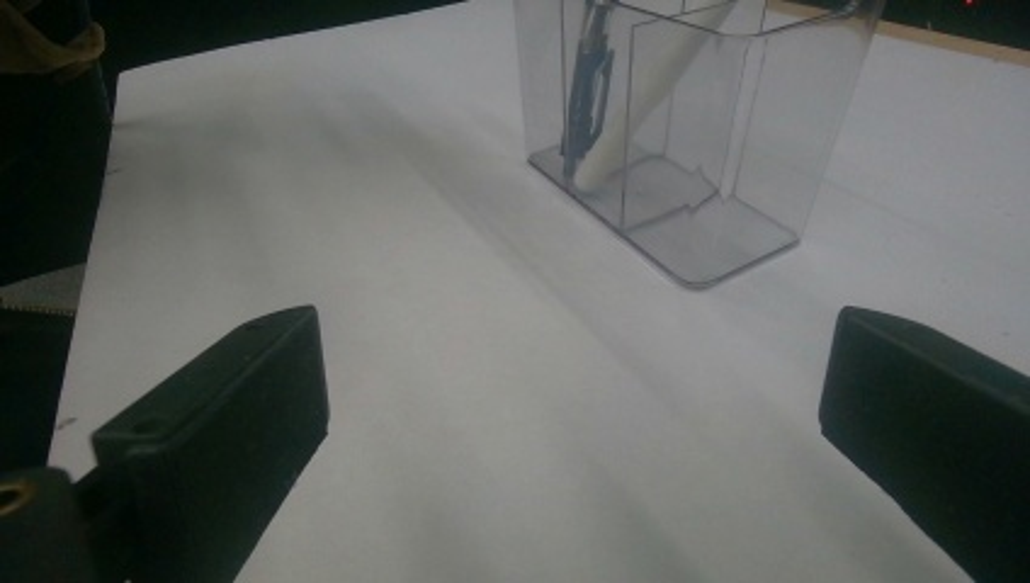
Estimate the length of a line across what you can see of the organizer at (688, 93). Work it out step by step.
Actual size ≈ 13.1 cm
Edge pixels: (525, 143), (832, 143)
Size in pixels = 832 − 525 = 307 px
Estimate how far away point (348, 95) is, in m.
0.364
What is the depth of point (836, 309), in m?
0.177
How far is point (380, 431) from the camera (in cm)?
15.5
